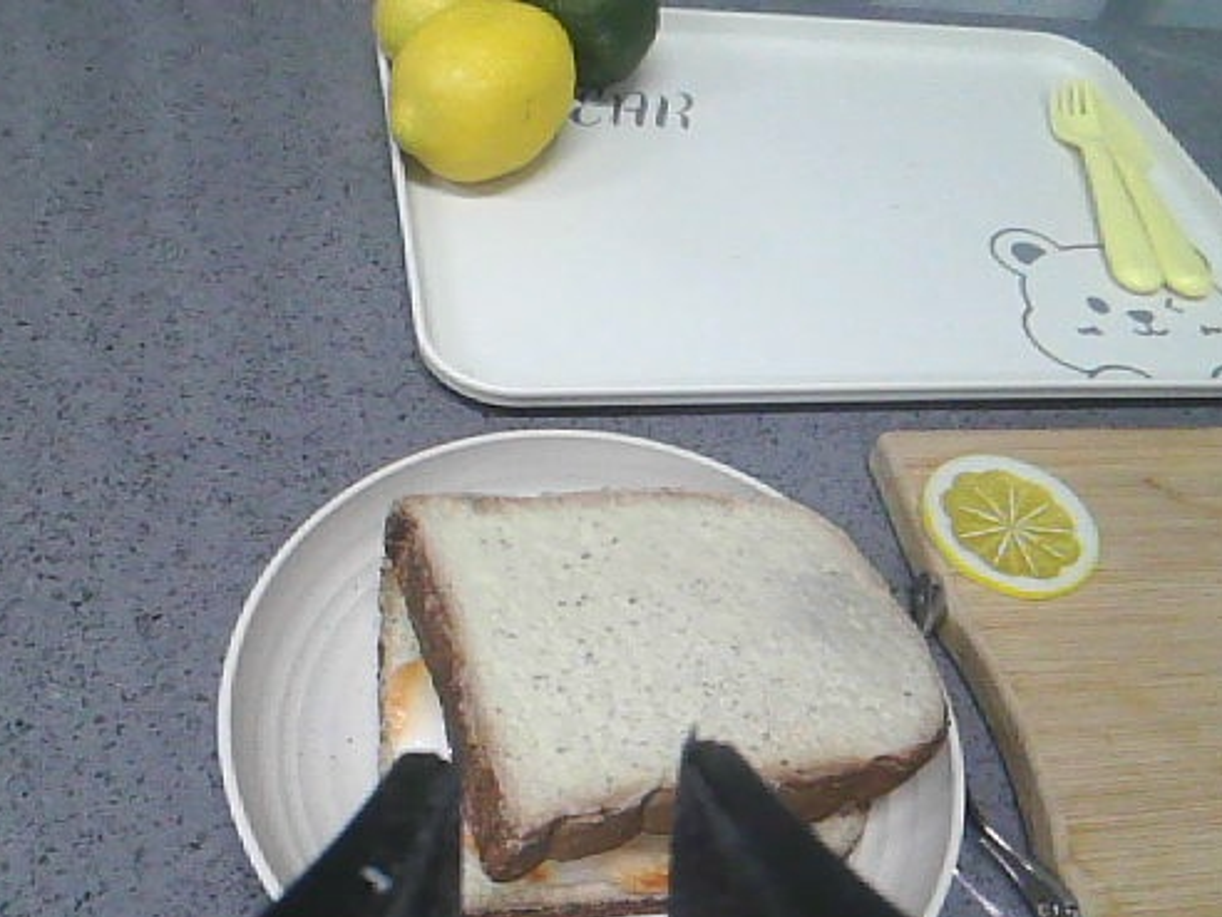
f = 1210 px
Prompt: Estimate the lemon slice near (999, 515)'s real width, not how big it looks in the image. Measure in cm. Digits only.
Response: 5.9

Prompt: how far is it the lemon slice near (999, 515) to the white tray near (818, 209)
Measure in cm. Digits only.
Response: 19.1

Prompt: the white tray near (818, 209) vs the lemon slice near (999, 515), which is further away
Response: white tray

